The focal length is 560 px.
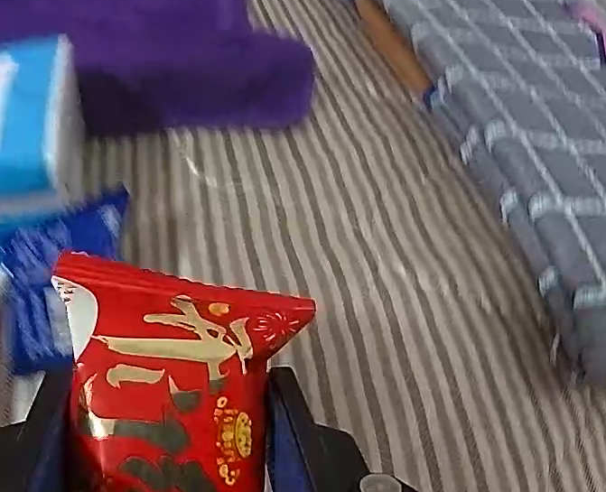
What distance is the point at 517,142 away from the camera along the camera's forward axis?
241 millimetres

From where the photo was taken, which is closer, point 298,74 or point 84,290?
point 84,290

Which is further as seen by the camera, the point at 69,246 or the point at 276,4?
the point at 276,4

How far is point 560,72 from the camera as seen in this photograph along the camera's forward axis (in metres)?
0.318

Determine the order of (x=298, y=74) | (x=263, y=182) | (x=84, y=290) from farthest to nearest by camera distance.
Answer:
(x=298, y=74) → (x=263, y=182) → (x=84, y=290)

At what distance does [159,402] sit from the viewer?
9.5cm

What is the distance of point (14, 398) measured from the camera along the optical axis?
0.172 m

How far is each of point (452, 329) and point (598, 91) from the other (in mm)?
210

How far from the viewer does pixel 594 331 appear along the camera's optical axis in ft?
0.621

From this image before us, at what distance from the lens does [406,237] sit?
0.245m

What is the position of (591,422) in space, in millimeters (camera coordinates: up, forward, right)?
(-68, 193, 119)

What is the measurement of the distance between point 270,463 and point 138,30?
0.309 meters

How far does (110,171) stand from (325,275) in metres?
0.115

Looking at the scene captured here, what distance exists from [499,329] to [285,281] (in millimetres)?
91

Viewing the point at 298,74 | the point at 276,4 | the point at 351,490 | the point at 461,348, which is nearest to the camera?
the point at 351,490

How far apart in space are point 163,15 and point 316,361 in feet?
0.846

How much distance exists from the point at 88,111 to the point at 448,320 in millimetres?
193

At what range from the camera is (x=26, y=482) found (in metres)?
0.071

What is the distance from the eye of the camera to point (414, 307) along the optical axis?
219 mm

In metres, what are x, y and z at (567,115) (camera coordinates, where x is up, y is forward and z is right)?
(0.070, 0.280, 0.151)

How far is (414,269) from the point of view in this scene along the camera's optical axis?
23.4 cm

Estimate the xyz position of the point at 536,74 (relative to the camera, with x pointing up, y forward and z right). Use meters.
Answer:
(0.099, 0.304, 0.145)

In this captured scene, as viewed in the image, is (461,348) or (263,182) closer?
(461,348)
